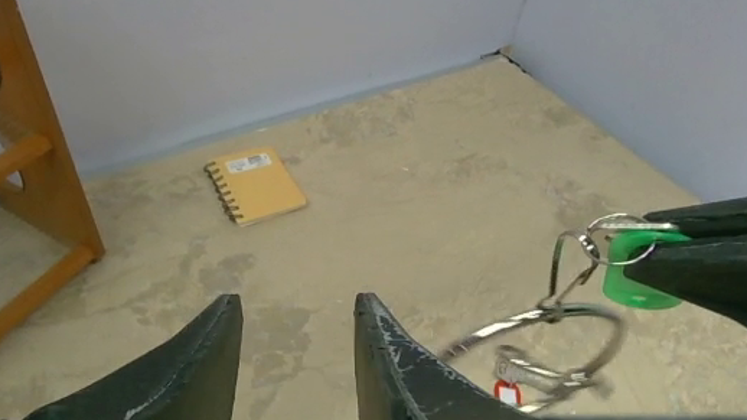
### Along the viewing direction, how far away is the green key (centimeters)? Return JSON.
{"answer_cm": 14.8}

### sideways offset the green key vs gripper
Answer in centimeters. Return JSON. Positive means right.
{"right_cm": 8.8}

